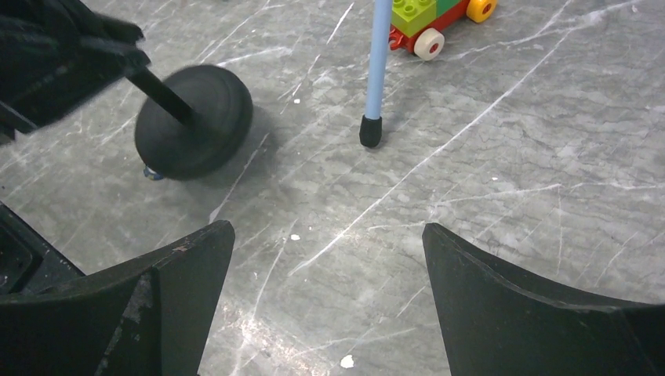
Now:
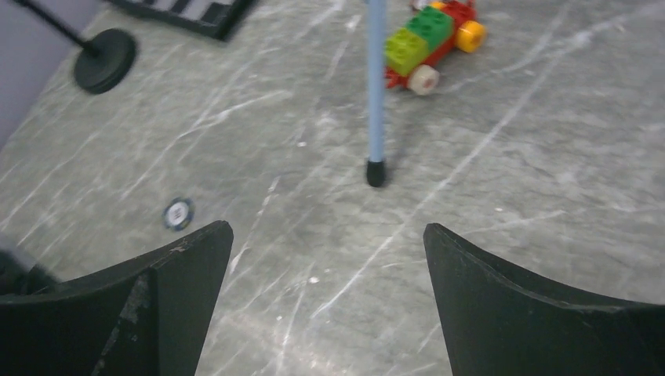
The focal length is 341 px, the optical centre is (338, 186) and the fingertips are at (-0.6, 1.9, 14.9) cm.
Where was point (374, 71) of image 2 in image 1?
[379, 30]
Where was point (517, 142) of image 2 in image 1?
[519, 113]
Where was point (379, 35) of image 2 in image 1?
out of view
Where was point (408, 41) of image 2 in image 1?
[417, 0]
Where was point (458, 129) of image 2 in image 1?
[460, 97]
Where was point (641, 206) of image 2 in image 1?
[640, 184]
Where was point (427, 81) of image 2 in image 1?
[433, 46]
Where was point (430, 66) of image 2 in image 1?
[438, 30]
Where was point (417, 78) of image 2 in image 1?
[423, 41]
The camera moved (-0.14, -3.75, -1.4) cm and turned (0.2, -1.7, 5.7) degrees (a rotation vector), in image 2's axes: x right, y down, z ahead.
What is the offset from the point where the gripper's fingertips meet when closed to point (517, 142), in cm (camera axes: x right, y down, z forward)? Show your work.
In image 1: (519, 113)
Lens distortion: small
Without the rotation = (519, 113) rotated by (-0.2, 1.7, -5.7) degrees = (524, 95)
Disparity in y = 95 − 142 = -47 px
Pixels from centre = 95 − 186 = -91 px
Depth = (focal length × move down − pixels from centre × move ahead) ÷ disparity = (341 × (-3.75) − (-91) × (-1.4)) ÷ (-47) = (-1278.75 − 127.4) ÷ (-47) = -1406.15 ÷ (-47) = 29.9 cm
Right of the camera = (x − centre x) × depth ÷ focal length = (517 − 338) × 29.9 ÷ 341 = 15.7 cm
Down from the camera = (y − centre y) × depth ÷ focal length = (142 − 186) × 29.9 ÷ 341 = -3.9 cm
Offset = (right, down, depth) − fingertips = (15.7, -3.9, 29.9) − (-0.6, 1.9, 14.9) = (16.3, -5.8, 15.0) cm
Would the fingertips close on that exact spot? no
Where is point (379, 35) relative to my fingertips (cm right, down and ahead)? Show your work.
In image 1: out of view, so can't triangulate
Estimated depth ≈ 24.8 cm
Right of the camera = (x − centre x) × depth ÷ focal length = (379 − 338) × 24.8 ÷ 341 = 3.0 cm
Down from the camera = (y − centre y) × depth ÷ focal length = (35 − 186) × 24.8 ÷ 341 = -11.0 cm
Offset = (right, down, depth) − fingertips = (3.0, -11.0, 24.8) − (-0.6, 1.9, 14.9) = (3.6, -12.9, 9.9) cm
Would the fingertips close on that exact spot? no
